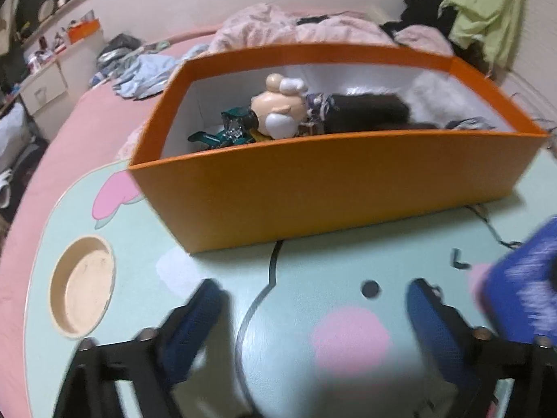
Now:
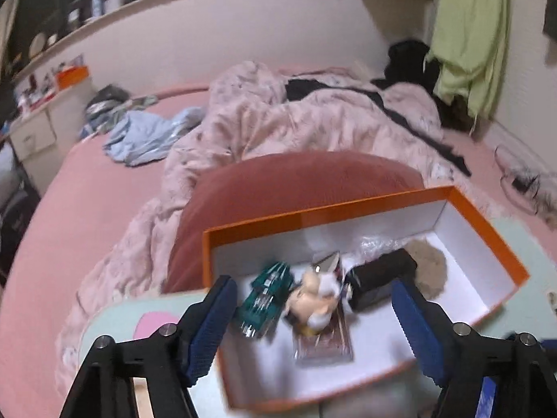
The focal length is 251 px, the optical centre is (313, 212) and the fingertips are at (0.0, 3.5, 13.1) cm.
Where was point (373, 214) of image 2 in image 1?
[362, 65]
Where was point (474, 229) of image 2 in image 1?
[478, 95]
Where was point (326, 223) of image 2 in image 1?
[310, 63]
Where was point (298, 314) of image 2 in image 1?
[258, 112]
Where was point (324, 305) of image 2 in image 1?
[287, 103]
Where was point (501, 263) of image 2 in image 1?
[507, 121]
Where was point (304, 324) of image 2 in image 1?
[263, 125]
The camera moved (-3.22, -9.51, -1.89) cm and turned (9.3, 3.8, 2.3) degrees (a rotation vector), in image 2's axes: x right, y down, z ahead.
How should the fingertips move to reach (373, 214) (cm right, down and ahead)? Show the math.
Match in image 1: (362, 65)
Lens distortion: too large to triangulate
Depth ≈ 20.2 cm
Right of the camera ≈ 5.0 cm
Down from the camera ≈ 0.2 cm
Offset = (right, down, depth) − fingertips = (5.0, 0.2, 20.2) − (0.0, 3.5, 13.1) = (5.0, -3.3, 7.1) cm
Is that point where the fingertips would close? no
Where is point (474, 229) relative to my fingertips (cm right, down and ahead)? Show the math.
Match in image 1: (478, 95)
Lens distortion: too large to triangulate
Depth ≈ 20.2 cm
Right of the camera ≈ 15.3 cm
Down from the camera ≈ 1.6 cm
Offset = (right, down, depth) − fingertips = (15.3, 1.6, 20.2) − (0.0, 3.5, 13.1) = (15.3, -1.9, 7.1) cm
Is that point where the fingertips would close? no
